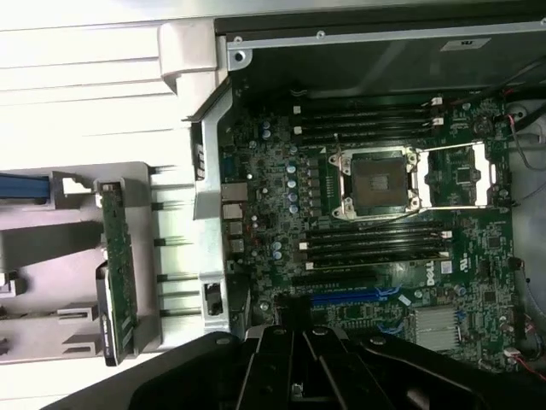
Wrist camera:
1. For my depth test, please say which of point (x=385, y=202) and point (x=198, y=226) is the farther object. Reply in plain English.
That would be point (x=385, y=202).
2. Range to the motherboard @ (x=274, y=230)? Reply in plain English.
35.3 centimeters.
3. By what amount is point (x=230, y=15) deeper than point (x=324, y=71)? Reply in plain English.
That's about 8.2 centimeters.
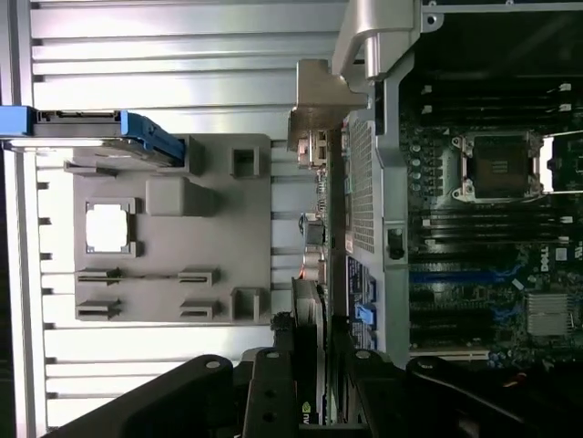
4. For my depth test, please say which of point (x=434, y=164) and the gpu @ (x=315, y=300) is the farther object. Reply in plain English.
That would be point (x=434, y=164).
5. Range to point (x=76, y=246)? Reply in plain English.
39.5 centimeters.
